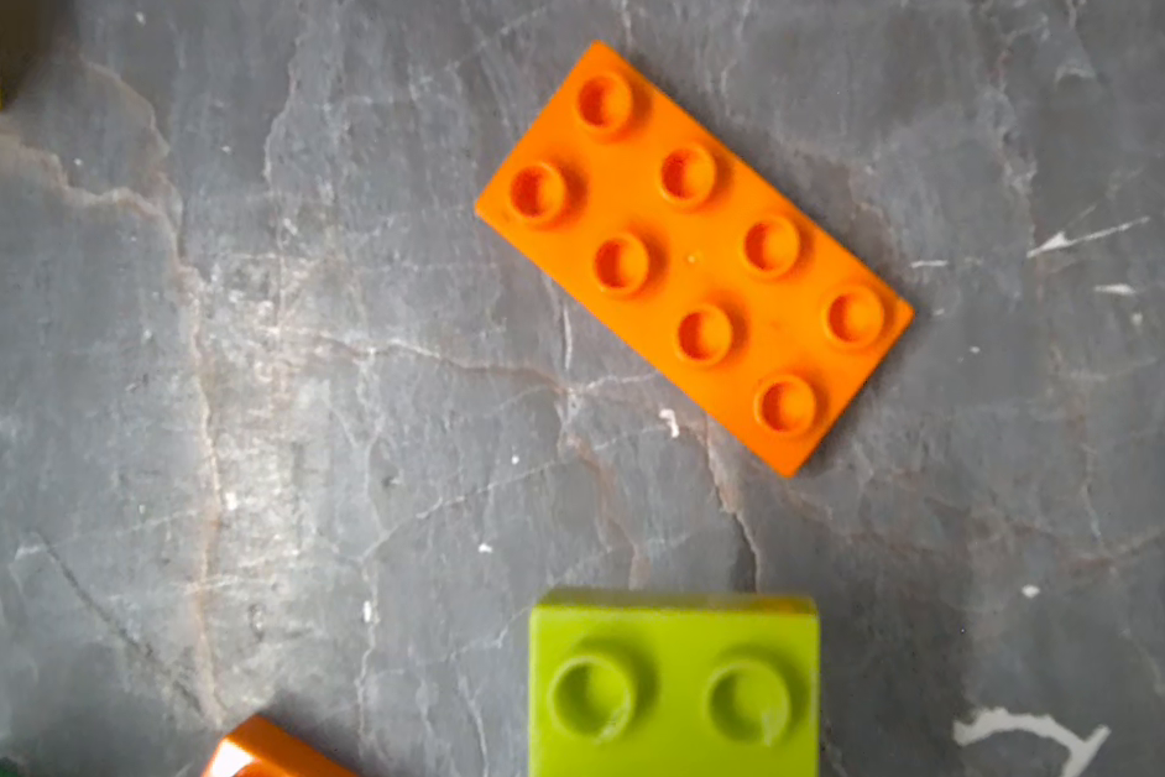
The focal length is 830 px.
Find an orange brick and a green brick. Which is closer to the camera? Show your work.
Orange brick: pixel (626, 202), depth ≈ 12.7 cm
Green brick: pixel (675, 687), depth ≈ 8.5 cm
Depths: 8.5 < 12.7
Answer: green brick
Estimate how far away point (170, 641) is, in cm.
14.0
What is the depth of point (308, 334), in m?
0.138
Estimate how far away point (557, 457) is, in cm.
13.7
